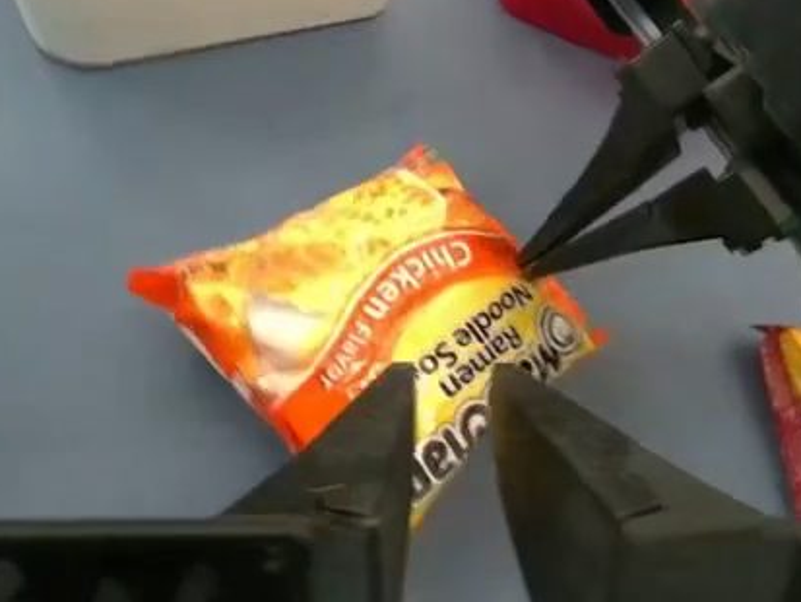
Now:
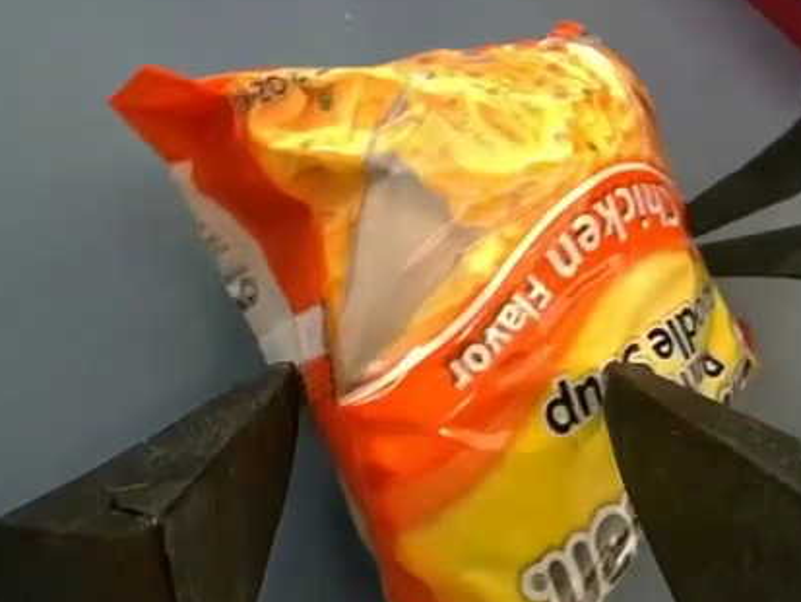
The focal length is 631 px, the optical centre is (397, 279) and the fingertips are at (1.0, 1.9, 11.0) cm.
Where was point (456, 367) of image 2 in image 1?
[323, 378]
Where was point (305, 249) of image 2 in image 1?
[224, 345]
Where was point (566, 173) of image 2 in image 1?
[369, 264]
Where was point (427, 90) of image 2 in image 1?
[273, 250]
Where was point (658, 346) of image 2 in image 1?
[460, 339]
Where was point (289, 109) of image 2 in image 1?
[205, 277]
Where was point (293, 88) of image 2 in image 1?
[206, 266]
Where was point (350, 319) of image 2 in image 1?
[259, 370]
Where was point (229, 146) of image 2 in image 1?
[183, 300]
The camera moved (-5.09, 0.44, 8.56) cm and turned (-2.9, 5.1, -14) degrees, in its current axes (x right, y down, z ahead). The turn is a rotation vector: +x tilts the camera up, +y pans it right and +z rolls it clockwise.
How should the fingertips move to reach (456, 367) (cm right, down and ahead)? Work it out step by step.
In image 1: (323, 378)
Lens distortion: small
Corrected for the turn = (323, 378) rotated by (2.9, -5.1, 14) degrees = (248, 319)
Parallax in x = 248 − 456 = -208 px
Pixels from centre = 248 − 397 = -149 px
Depth = (focal length × move right − pixels from centre × move ahead) / parallax = (631 × (-5.09) − (-149) × 8.56) / (-208) = (-3211.79 − (-1275.44)) / (-208) = -1936.35 / (-208) = 9.3 cm
Right of the camera = (x − centre x) × depth / focal length = (456 − 397) × 9.3 / 631 = 0.9 cm
Down from the camera = (y − centre y) × depth / focal length = (367 − 279) × 9.3 / 631 = 1.3 cm
Offset = (right, down, depth) − fingertips = (0.9, 1.3, 9.3) − (1.0, 1.9, 11.0) = (-0.1, -0.6, -1.7) cm
Between the fingers? maybe
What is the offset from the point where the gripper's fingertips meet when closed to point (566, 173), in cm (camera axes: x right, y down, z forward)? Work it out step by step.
In image 1: (369, 264)
Lens distortion: small
Corrected for the turn = (369, 264) rotated by (2.9, -5.1, 14) degrees = (321, 219)
Parallax in x = 321 − 566 = -245 px
Pixels from centre = 321 − 397 = -76 px
Depth = (focal length × move right − pixels from centre × move ahead) / parallax = (631 × (-5.09) − (-76) × 8.56) / (-245) = (-3211.79 − (-650.56)) / (-245) = -2561.23 / (-245) = 10.5 cm
Right of the camera = (x − centre x) × depth / focal length = (566 − 397) × 10.5 / 631 = 2.8 cm
Down from the camera = (y − centre y) × depth / focal length = (173 − 279) × 10.5 / 631 = -1.8 cm
Offset = (right, down, depth) − fingertips = (2.8, -1.8, 10.5) − (1.0, 1.9, 11.0) = (1.8, -3.7, -0.5) cm
Between the fingers? no
